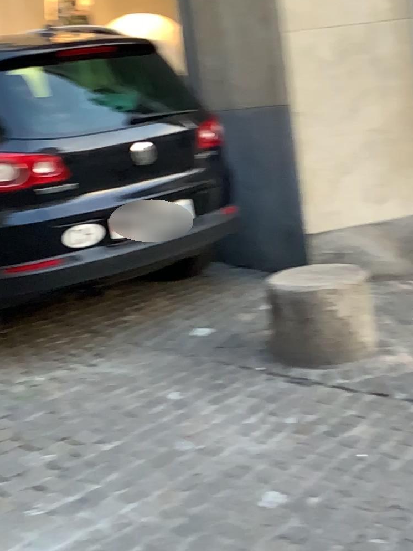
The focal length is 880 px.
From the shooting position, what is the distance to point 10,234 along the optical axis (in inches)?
174

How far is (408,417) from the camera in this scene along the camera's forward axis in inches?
142

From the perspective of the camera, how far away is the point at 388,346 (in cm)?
438

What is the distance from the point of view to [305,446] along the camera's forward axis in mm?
3408

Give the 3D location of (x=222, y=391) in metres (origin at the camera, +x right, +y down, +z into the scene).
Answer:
(0.07, 0.51, 3.98)

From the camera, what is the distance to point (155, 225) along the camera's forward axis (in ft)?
15.4

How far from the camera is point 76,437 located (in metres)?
3.60

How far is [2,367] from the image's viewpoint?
14.8 ft

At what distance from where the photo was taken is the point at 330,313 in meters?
4.12

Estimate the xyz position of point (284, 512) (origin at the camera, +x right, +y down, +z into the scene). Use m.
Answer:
(0.25, 0.76, 2.95)

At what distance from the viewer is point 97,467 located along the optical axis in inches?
132
